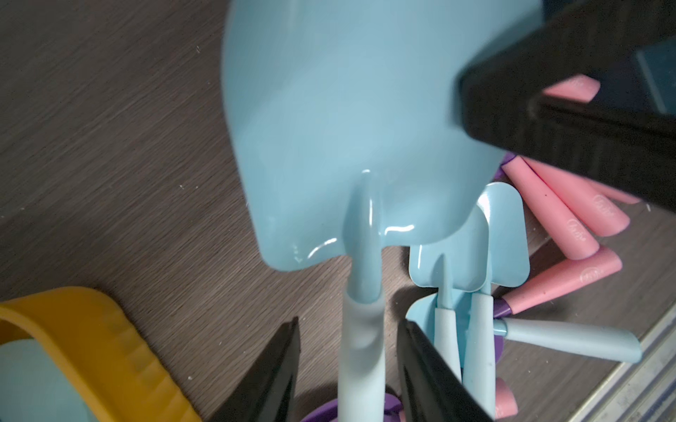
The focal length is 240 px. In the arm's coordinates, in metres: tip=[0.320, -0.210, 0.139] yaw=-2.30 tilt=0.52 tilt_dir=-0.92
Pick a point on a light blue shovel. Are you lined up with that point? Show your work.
Light blue shovel: at (347, 109)
Spot straight below the gripper: (344, 336)
Offset right in the picture ~ -0.003 m
Offset up in the picture ~ 0.072 m
Picture right, in the arm's axes = (cos(yaw), sin(yaw)) = (cos(-2.30), sin(-2.30)) = (-0.666, -0.746)
Picture up, in the arm's axes = (-sin(yaw), cos(yaw)) = (0.746, -0.666)
Move = offset right * picture right + offset up * picture up = -0.003 * (-0.666, -0.746) + 0.072 * (0.746, -0.666) = (0.056, -0.046) m
Target = tip + move = (0.320, -0.210) + (0.056, -0.046) = (0.376, -0.256) m
Length of the move = sqrt(0.056**2 + (-0.046)**2) = 0.072 m
Lined up (within 0.02 m)? 0.072 >= 0.02, so no
